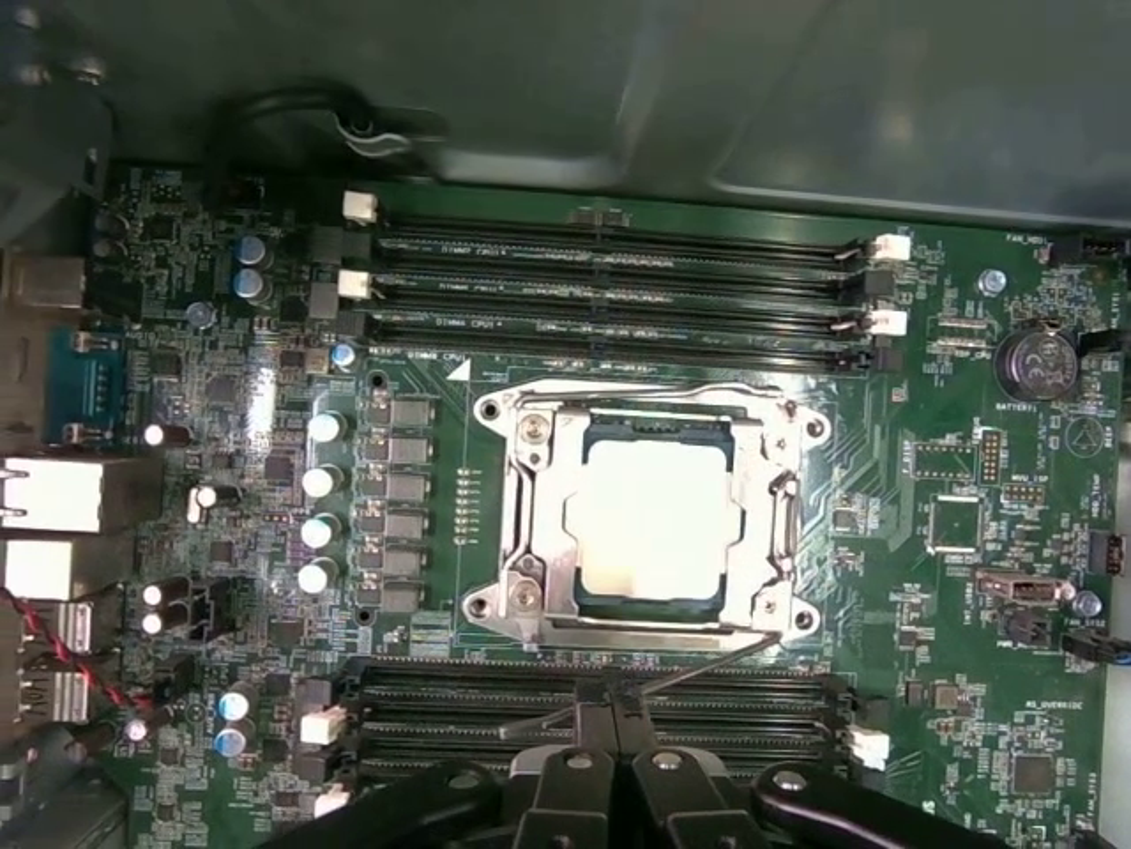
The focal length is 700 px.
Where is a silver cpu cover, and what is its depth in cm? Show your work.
Position in the image: (661, 522)
Edge pixels: (505, 509), (798, 522)
Apparent size = √((798 - 505)² + (522 - 509)²) = 293 px
Actual size ≈ 8.3 cm
Distance = focal length · actual size / apparent size = 700 · 8.3 / 293 = 19.8 cm
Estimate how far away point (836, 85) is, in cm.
13.8
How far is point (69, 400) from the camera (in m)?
0.18
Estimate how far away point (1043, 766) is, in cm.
20.8
